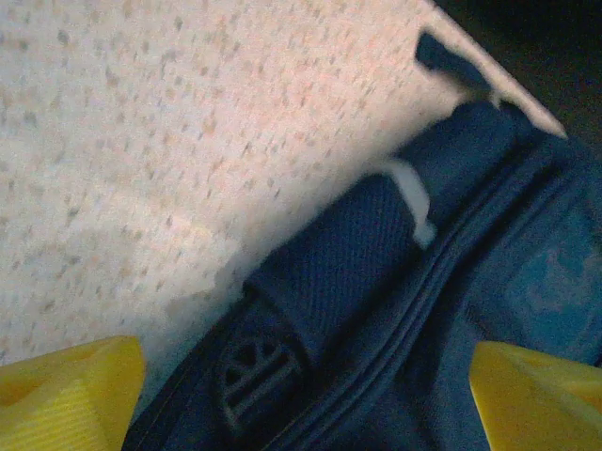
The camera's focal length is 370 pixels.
Which one is deeper in the image, the spot at pixel (99,160) or the spot at pixel (349,303)?
Answer:
The spot at pixel (349,303)
Which one is deeper in the image, the spot at pixel (80,207) or the spot at pixel (80,375)?
Answer:
The spot at pixel (80,207)
Which one is deeper in the image, the spot at pixel (594,127) or the spot at pixel (544,31)?
Answer:
The spot at pixel (594,127)
What's the straight distance from the spot at pixel (544,31) over to the spot at pixel (176,238) in metres?
Answer:
0.261 m
